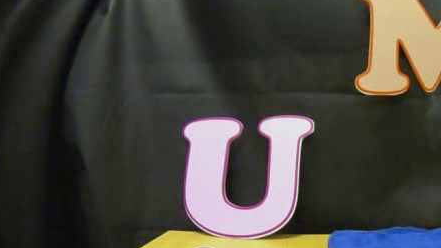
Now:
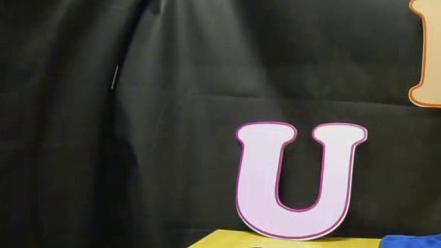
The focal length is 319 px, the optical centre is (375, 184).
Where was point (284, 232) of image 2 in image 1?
[233, 231]
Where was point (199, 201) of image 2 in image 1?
[147, 202]
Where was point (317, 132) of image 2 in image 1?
[263, 126]
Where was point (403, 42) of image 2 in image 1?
[351, 30]
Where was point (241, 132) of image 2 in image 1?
[187, 129]
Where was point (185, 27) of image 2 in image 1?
[133, 25]
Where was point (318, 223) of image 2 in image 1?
[267, 220]
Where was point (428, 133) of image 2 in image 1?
[378, 123]
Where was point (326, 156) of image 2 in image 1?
[273, 150]
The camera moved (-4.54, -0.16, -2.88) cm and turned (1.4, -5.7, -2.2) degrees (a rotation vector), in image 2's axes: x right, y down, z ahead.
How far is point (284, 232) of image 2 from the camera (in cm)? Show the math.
In image 1: (233, 231)
Lens distortion: too large to triangulate
Depth by eye ≈ 73.7 cm
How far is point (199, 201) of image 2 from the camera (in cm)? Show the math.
In image 1: (147, 202)
Lens distortion: too large to triangulate
Depth by eye ≈ 74.7 cm
